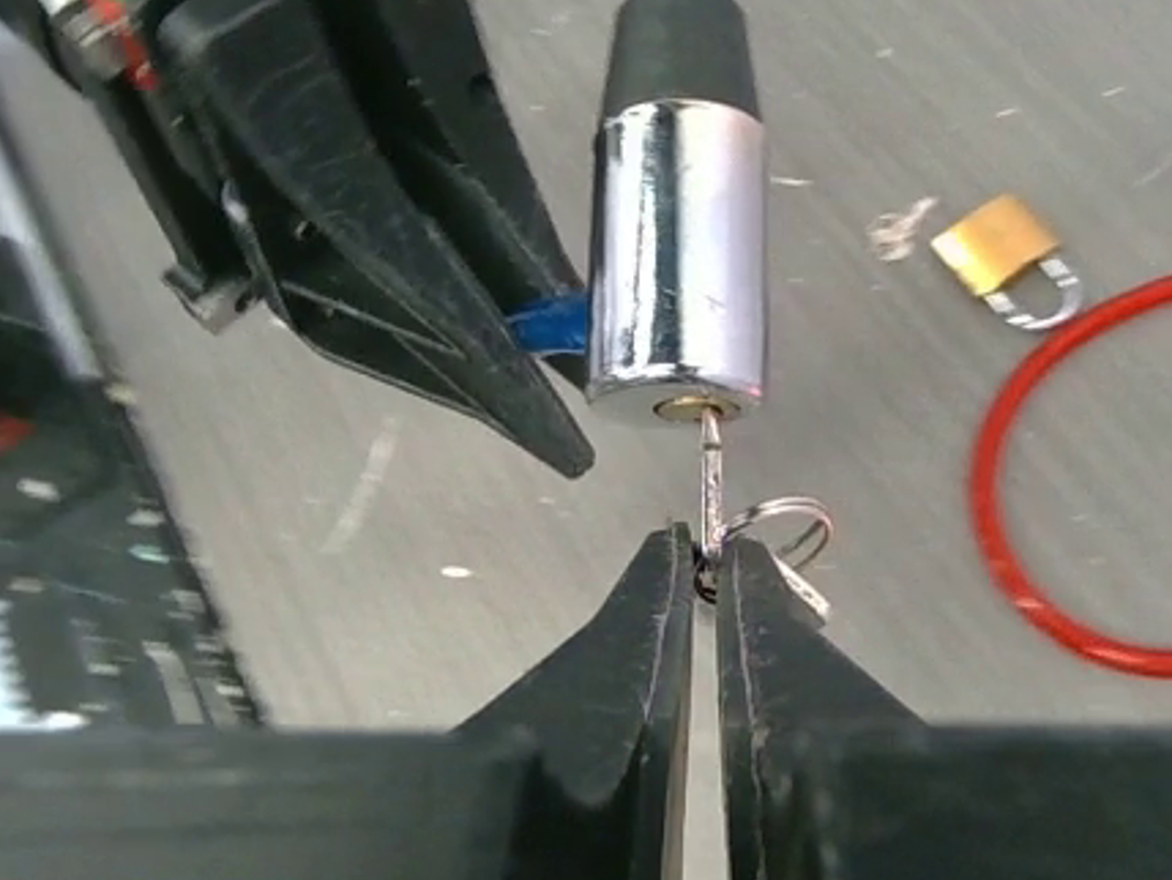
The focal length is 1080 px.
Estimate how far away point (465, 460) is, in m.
0.560
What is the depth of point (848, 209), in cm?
57.3
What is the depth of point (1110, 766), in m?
0.034
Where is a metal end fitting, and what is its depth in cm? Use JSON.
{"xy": [678, 187], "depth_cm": 14.2}
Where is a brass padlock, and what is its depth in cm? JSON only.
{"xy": [1001, 241], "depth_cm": 53.4}
